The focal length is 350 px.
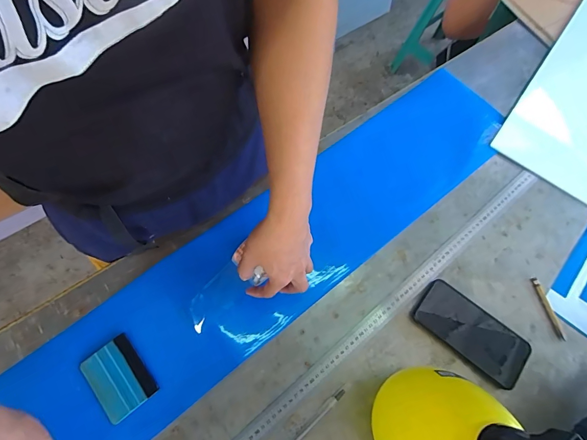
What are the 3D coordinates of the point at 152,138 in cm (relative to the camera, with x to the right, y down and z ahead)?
(-12.7, -7.3, 31.1)

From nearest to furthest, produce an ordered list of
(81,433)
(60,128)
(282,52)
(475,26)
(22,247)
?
(60,128) < (282,52) < (81,433) < (475,26) < (22,247)

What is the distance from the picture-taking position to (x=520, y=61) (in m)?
0.774

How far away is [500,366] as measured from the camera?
1.748ft

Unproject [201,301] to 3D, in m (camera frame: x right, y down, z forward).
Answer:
(-0.143, 0.126, 0.538)

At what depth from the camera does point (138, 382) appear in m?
0.483

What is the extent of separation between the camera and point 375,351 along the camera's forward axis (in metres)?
0.533

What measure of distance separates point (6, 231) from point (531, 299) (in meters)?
1.443

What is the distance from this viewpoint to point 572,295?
59.8 cm

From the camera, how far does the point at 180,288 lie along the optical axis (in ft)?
1.779

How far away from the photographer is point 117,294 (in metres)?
0.528

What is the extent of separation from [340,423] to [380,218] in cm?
38.5

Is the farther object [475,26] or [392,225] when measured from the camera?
[475,26]

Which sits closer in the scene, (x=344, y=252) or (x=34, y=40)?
(x=34, y=40)

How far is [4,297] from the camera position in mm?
1194

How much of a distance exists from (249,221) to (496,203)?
434mm

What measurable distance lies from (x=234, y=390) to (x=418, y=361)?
271 millimetres

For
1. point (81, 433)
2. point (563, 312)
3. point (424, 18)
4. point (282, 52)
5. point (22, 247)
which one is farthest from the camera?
point (424, 18)

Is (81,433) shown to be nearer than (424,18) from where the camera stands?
Yes

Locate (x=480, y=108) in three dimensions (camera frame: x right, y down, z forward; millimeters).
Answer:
(366, -218, 716)

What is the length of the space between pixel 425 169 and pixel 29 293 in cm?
134.4

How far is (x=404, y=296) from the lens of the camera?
56.7cm

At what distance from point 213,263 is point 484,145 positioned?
543mm
